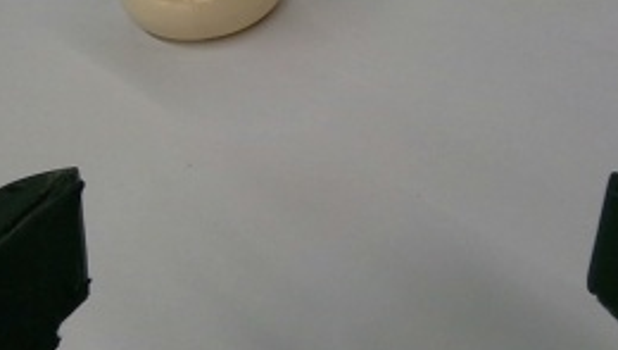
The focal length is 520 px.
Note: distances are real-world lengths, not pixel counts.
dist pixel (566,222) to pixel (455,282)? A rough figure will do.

52 millimetres

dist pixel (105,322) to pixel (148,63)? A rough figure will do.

155 millimetres

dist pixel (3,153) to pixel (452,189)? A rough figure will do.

217 millimetres

